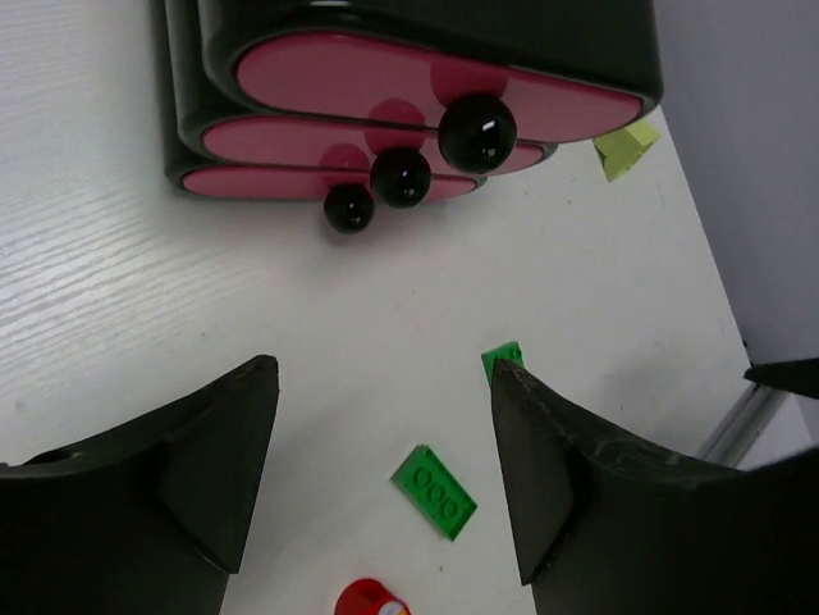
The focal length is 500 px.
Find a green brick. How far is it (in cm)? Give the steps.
Position in the image: (422, 477)
Endpoints: (418, 509), (453, 477)
Apparent span = √((453 - 418)² + (509 - 477)²) = 47 px
Actual span ≈ 3.4 cm
Distance = focal length × actual span / apparent span = 500 × 3.4 / 47 = 36.2 cm
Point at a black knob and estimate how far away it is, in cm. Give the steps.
Position in the image: (479, 128)
Endpoints: (477, 94), (477, 173)
Apparent span = 173 - 94 = 79 px
Actual span ≈ 2.9 cm
Distance = focal length × actual span / apparent span = 500 × 2.9 / 79 = 18.4 cm
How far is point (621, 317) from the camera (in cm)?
47.1
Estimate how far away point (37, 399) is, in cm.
24.2
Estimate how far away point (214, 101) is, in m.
0.183
